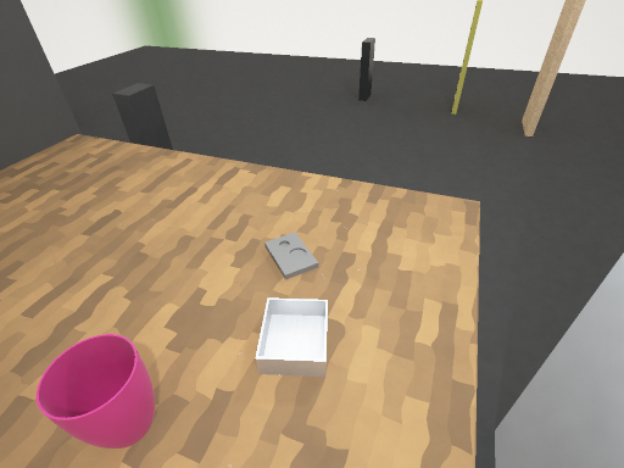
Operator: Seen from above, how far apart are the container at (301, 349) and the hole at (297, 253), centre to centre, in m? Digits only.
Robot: 0.14
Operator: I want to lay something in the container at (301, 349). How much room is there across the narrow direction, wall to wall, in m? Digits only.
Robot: 0.07
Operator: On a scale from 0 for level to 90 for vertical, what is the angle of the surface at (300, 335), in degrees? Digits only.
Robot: 0
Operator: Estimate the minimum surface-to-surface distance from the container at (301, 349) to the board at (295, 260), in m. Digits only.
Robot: 0.06
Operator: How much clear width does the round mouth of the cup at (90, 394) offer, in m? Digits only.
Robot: 0.07
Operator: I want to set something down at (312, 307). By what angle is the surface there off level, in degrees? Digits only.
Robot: 89
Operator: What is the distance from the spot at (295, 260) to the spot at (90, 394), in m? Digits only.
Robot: 0.28
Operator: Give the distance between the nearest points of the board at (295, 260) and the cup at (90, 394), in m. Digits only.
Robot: 0.21
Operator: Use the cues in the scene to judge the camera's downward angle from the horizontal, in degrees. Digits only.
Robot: 39
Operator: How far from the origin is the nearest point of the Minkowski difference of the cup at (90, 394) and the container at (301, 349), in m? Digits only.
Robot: 0.10
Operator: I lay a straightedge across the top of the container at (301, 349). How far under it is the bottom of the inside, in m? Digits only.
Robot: 0.03
